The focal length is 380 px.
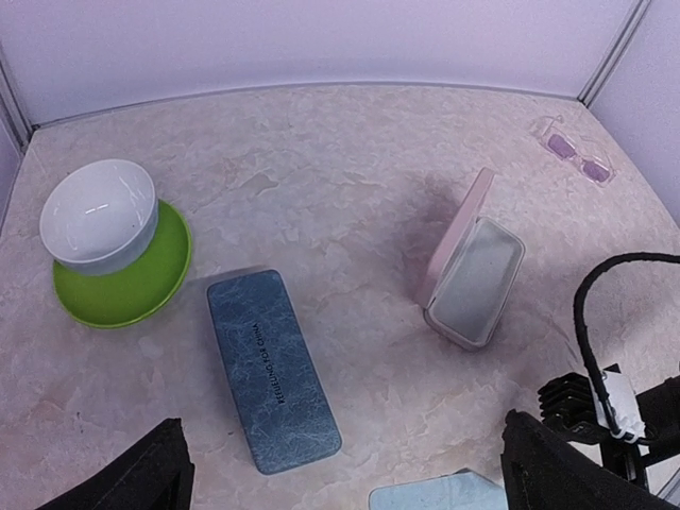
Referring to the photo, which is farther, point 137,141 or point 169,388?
point 137,141

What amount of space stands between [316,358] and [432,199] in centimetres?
24.2

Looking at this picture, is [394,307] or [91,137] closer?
[394,307]

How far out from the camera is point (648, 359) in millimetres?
368

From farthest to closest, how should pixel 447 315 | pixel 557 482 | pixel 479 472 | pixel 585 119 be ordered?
pixel 585 119 > pixel 447 315 > pixel 479 472 > pixel 557 482

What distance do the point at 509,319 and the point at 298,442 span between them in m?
0.25

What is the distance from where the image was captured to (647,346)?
379 mm

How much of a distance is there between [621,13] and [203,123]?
89.3cm

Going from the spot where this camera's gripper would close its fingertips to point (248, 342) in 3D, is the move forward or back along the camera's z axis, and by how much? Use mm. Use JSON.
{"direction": "forward", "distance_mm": 186}

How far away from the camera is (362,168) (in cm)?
45.2

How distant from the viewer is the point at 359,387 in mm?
310

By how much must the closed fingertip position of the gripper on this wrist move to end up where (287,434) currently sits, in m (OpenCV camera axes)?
(-0.040, 0.077, 0.153)

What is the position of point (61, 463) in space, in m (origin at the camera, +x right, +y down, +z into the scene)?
(-0.237, 0.176, 0.221)

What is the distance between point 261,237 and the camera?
1.231 feet

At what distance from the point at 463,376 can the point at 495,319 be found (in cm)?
7.5

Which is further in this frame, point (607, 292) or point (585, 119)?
point (585, 119)

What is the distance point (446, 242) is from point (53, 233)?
352 mm

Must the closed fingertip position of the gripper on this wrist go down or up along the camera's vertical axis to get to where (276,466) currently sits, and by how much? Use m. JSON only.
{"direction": "down", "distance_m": 0.098}

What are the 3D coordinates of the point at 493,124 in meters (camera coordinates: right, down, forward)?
(0.255, -0.219, 0.568)

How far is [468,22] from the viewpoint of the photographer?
53.3cm

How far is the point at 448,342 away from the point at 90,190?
38.3 cm

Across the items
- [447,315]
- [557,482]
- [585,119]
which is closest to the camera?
[557,482]

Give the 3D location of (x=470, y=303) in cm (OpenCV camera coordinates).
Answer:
(13.3, 4.9, 36.9)

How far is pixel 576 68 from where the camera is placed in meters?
0.68

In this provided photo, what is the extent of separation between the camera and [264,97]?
503 millimetres

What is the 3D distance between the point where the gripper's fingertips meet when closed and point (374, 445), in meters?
0.22

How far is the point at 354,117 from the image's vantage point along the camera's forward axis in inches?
19.97
